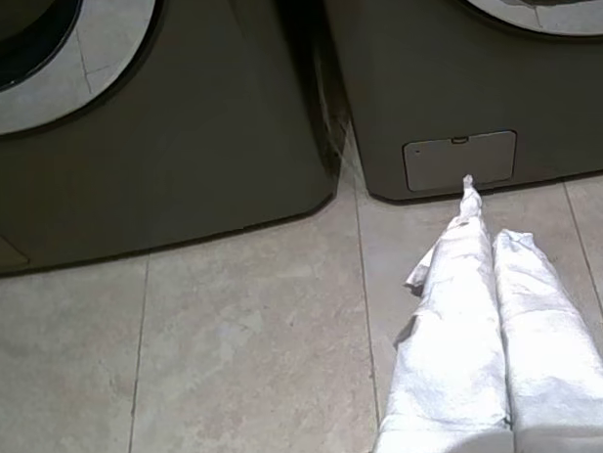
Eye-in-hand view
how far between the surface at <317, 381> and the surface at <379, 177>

approx. 31.8 centimetres

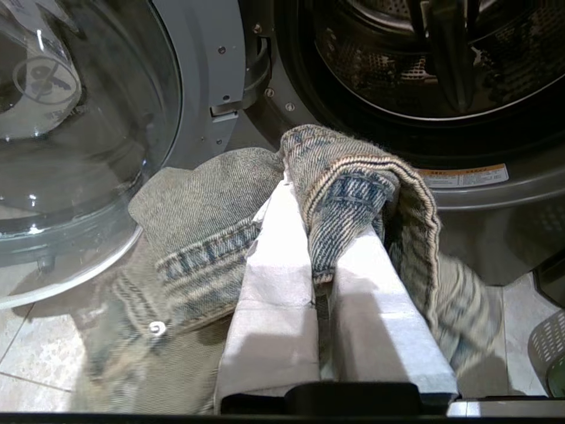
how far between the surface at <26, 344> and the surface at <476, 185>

approx. 93.1 centimetres

